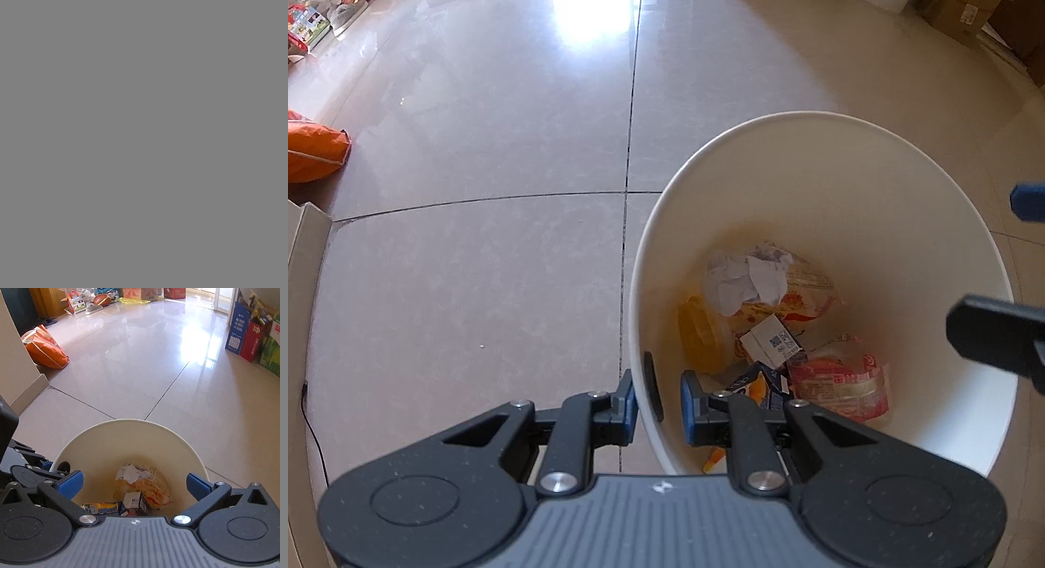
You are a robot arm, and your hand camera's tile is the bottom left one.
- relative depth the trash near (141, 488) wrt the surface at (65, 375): -16.1 inches
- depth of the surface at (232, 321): 26.7 inches
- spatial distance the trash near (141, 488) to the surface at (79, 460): 6.7 inches
